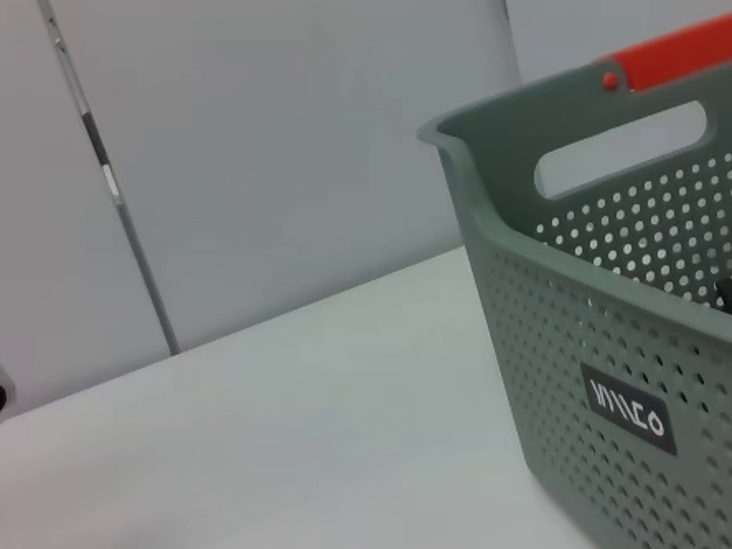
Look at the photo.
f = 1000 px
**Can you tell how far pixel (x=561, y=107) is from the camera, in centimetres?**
52.8 cm

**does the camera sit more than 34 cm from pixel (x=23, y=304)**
yes

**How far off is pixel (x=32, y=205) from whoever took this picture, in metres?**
0.820 m

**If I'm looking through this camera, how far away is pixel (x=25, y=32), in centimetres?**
78.2 cm

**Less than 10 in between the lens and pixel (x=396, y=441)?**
no

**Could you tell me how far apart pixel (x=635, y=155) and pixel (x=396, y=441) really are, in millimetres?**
326 mm

